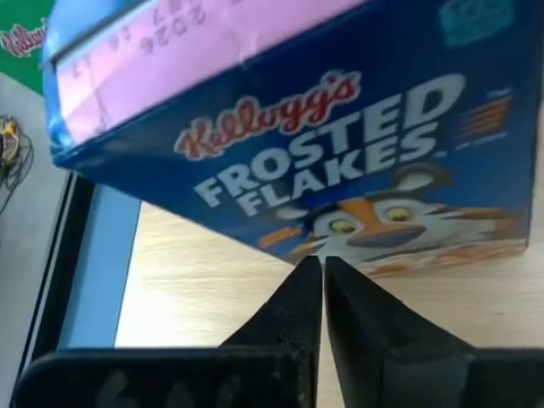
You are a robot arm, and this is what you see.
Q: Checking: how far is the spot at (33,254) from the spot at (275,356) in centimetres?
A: Approximately 235.1cm.
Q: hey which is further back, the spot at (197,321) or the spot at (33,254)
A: My answer is the spot at (33,254).
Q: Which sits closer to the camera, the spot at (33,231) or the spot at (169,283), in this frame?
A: That would be the spot at (169,283).
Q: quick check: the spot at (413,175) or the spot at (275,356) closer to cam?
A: The spot at (275,356).
